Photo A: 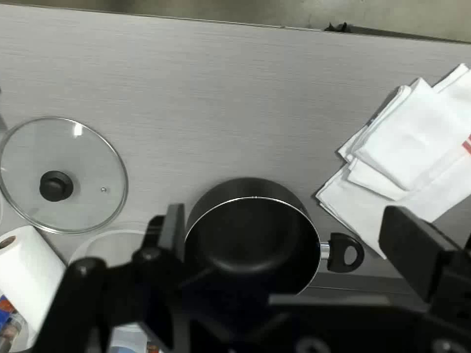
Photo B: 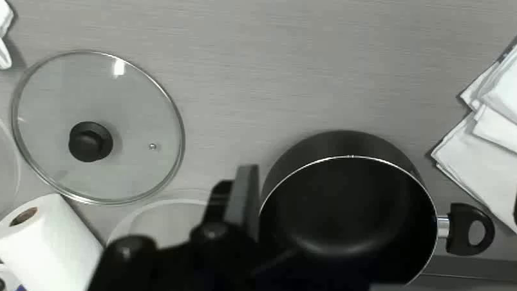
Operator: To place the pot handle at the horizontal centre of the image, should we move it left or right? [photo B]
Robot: left
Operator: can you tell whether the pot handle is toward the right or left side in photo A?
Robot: right
